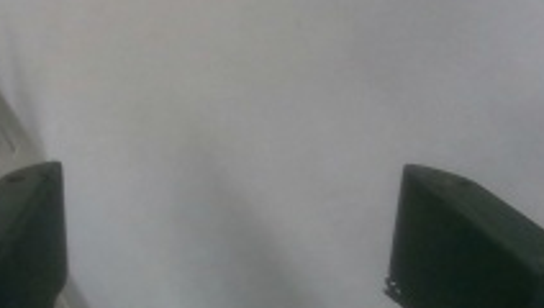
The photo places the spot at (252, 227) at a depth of 0.160 m.
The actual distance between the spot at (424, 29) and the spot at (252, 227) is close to 0.079 m.
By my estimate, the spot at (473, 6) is 0.181 m from the camera.
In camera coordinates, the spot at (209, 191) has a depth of 0.160 m.
